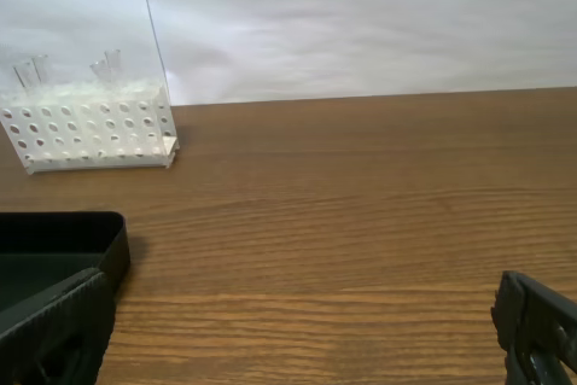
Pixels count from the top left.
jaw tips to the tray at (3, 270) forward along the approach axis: 18.1 cm
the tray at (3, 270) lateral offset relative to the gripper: 26.3 cm to the left
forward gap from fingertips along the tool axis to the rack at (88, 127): 34.0 cm
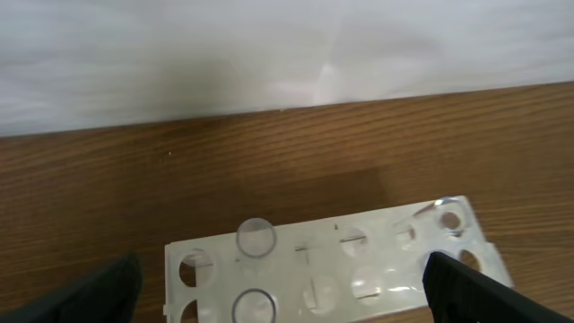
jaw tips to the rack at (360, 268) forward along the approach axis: 4.7 cm
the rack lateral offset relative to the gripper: 4.0 cm to the right
